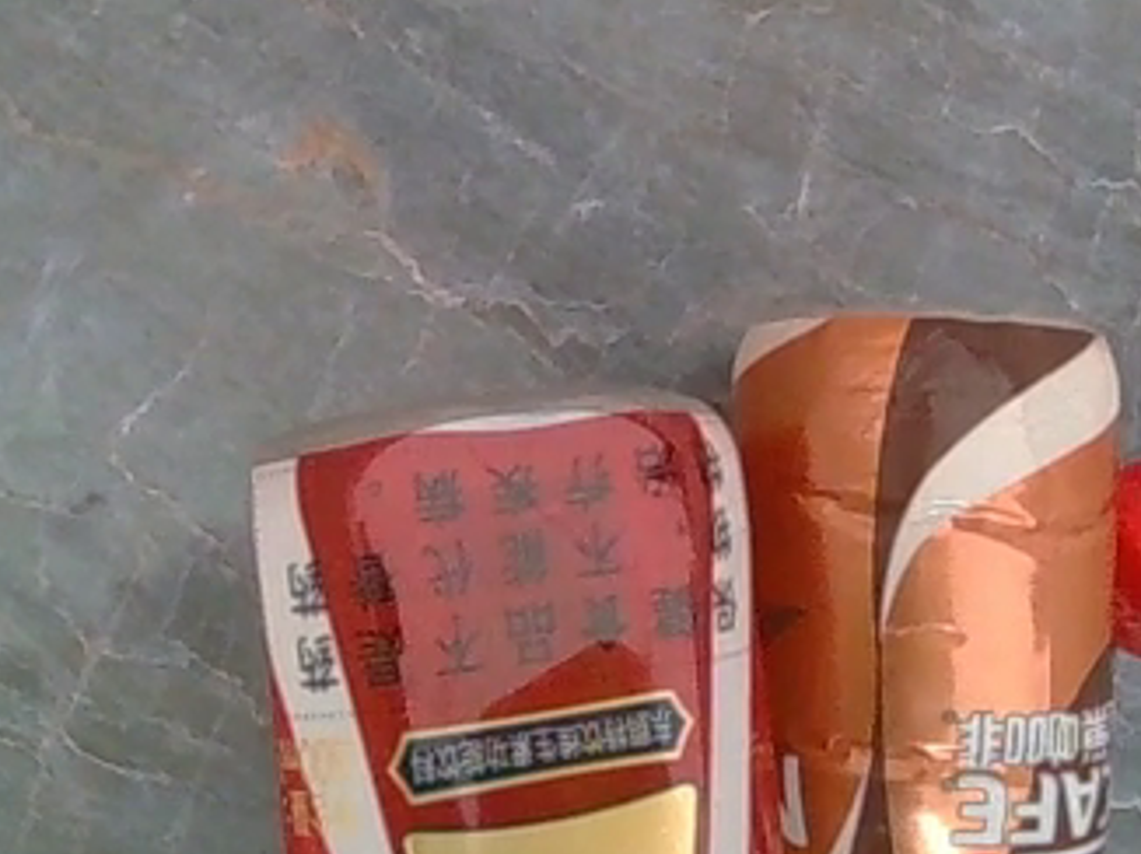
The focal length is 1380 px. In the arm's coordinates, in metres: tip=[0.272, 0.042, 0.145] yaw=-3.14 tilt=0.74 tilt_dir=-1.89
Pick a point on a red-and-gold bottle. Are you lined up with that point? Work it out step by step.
Red-and-gold bottle: pixel (505, 803)
Where the gripper would land if it went straight down: (410, 721)
Gap right in the image ≈ 0.011 m
Gap up in the image ≈ -0.010 m
Image right, in the arm's axes = (cos(yaw), sin(yaw)) = (cos(-3.14), sin(-3.14)) = (-1.000, -0.002)
Image up, in the arm's axes = (-sin(yaw), cos(yaw)) = (0.002, -1.000)
Move = gap right × image right + gap up × image up = 0.011 × (-1.000, -0.002) + (-0.010) × (0.002, -1.000) = (-0.011, 0.010) m
Goal = tip + move = (0.272, 0.042) + (-0.011, 0.010) = (0.261, 0.052) m
Distance to move = √((-0.011)² + 0.010²) = 0.015 m
Lined up (within 0.02 m)? 0.015 < 0.02, so yes
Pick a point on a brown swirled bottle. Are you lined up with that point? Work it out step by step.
Brown swirled bottle: pixel (943, 663)
Where the gripper would land if it went straight down: (410, 721)
Gap right in the image ≈ 0.074 m
Gap up in the image ≈ 0.005 m
Image right, in the arm's axes = (cos(yaw), sin(yaw)) = (cos(-3.14), sin(-3.14)) = (-1.000, -0.002)
Image up, in the arm's axes = (-sin(yaw), cos(yaw)) = (0.002, -1.000)
Move = gap right × image right + gap up × image up = 0.074 × (-1.000, -0.002) + 0.005 × (0.002, -1.000) = (-0.074, -0.005) m
Goal = tip + move = (0.272, 0.042) + (-0.074, -0.005) = (0.198, 0.037) m
Distance to move = √((-0.074)² + (-0.005)²) = 0.074 m
Lined up (within 0.02 m)? 0.074 ≥ 0.02, so no
